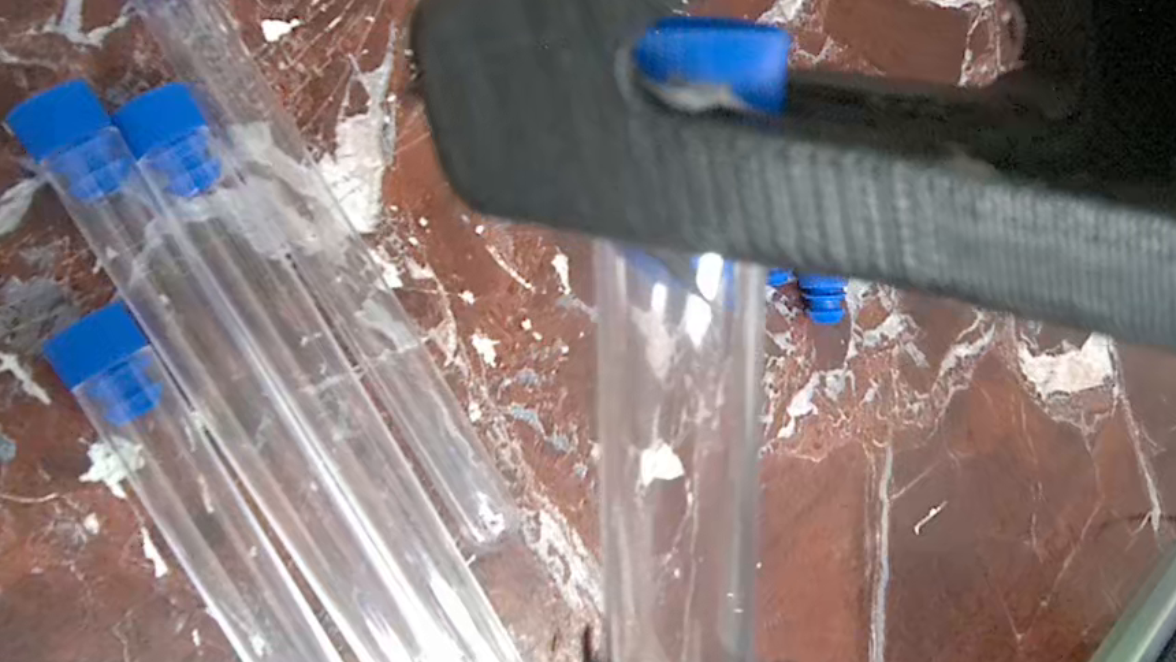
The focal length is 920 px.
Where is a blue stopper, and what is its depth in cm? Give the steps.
Pixel: (101, 353)
Opposite edges: (80, 318), (133, 419)
Apparent size = sqrt((133 - 80)^2 + (419 - 318)^2) = 114 px
Physical size: about 2.1 cm
Distance from the camera = focal length * physical size / apparent size = 920 * 2.1 / 114 = 16.9 cm
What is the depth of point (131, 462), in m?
0.186
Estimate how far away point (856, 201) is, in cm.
6.4
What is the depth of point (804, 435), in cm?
28.5
